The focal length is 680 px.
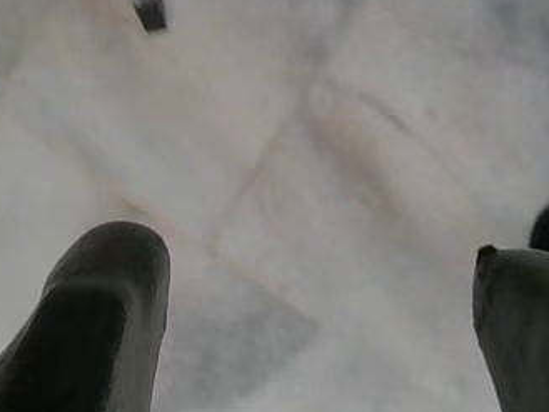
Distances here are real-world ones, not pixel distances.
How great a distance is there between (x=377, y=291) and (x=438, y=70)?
8.37 inches

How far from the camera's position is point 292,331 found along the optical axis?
26.03 inches

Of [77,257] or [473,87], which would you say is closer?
[77,257]

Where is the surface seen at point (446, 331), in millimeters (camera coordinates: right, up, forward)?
(158, -115, 637)

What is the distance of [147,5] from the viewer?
0.647 meters

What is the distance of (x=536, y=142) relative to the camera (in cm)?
61.9

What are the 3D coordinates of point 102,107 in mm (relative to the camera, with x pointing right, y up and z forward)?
(-175, 100, 684)

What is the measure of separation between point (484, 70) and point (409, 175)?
117 millimetres

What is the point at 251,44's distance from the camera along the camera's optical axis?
65.6cm

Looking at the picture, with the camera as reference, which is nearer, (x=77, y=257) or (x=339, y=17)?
(x=77, y=257)

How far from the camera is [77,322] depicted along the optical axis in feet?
0.229

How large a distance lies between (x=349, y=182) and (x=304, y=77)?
109 mm

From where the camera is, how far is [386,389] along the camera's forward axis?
648 millimetres

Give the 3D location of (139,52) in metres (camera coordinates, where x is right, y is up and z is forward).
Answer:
(-0.136, 0.154, 0.675)

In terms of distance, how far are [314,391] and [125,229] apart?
590mm

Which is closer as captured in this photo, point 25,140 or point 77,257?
point 77,257

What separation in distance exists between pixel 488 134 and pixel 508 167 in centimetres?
3.5

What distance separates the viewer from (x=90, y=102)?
0.686 metres

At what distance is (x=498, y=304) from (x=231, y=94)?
0.584 metres

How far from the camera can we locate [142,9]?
0.648 metres

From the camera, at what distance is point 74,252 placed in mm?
91
